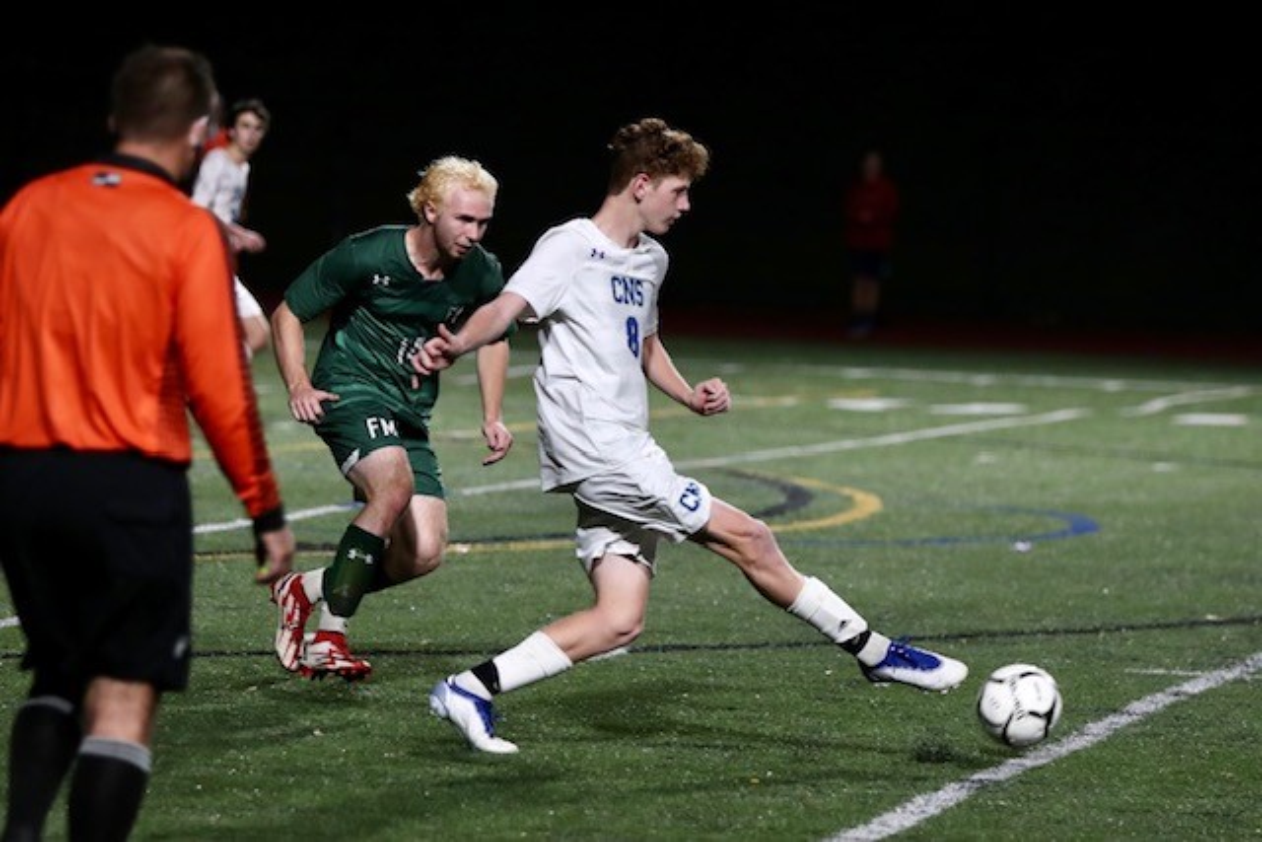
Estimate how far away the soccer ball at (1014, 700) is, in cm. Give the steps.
Endpoints: (976, 705), (1062, 705)
Physical size ≈ 25.6 cm
Apparent size = 1062 - 976 = 86 px
Focal length ≈ 5050 px
Depth = focal length · physical size / apparent size = 5050 · 25.6 / 86 = 1503.3 cm
